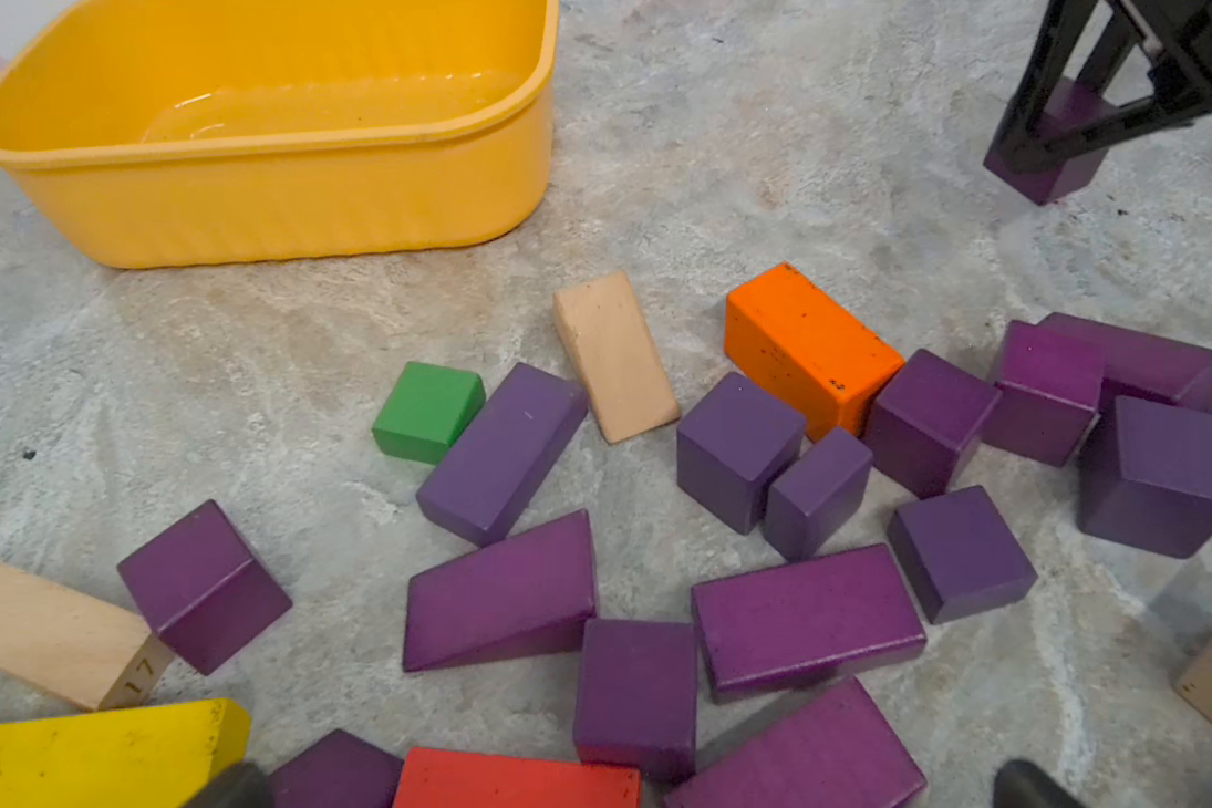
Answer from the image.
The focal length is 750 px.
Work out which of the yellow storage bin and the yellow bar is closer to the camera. yellow bar
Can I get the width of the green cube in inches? 1.2
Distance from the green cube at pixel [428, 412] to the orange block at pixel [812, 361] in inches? 5.2
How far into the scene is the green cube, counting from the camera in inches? 10.2
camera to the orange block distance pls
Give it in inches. 9.6
